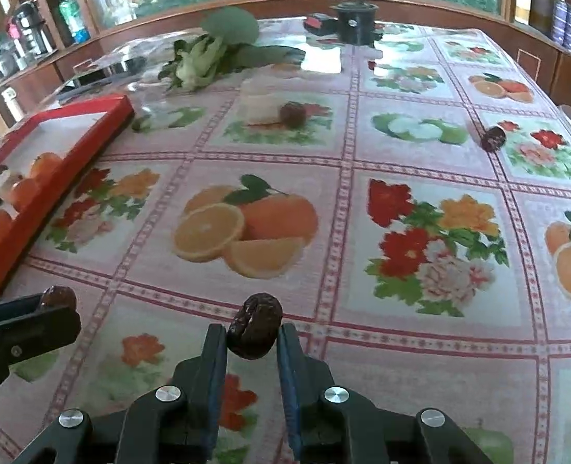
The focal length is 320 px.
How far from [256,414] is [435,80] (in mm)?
367

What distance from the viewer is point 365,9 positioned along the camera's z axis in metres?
0.363

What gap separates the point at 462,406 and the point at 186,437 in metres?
0.119

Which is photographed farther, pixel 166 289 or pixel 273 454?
pixel 166 289

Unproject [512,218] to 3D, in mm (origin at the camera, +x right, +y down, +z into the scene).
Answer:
(152, -12, 174)

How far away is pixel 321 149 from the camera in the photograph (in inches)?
9.21

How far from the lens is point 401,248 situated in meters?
0.171

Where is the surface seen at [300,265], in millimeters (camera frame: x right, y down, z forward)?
(8, 18, 169)

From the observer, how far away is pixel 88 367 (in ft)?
0.441

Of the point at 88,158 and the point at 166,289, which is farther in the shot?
the point at 88,158

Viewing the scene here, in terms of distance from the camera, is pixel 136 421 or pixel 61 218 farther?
pixel 61 218

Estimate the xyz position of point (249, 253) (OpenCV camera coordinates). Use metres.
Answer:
(-0.020, 0.012, 0.177)

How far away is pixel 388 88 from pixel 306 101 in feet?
0.305

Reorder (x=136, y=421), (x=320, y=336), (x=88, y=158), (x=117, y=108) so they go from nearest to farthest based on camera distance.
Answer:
(x=136, y=421) < (x=320, y=336) < (x=88, y=158) < (x=117, y=108)

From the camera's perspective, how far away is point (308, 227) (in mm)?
187

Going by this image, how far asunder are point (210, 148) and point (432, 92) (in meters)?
0.236

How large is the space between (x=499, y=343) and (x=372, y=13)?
1.461ft

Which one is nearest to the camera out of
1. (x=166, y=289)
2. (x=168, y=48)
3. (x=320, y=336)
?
(x=320, y=336)

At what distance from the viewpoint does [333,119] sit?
263 millimetres

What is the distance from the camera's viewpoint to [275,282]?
16.4 centimetres

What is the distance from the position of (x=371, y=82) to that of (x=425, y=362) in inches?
11.29

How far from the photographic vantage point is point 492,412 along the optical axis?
0.106 m

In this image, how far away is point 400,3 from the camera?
0.904 meters
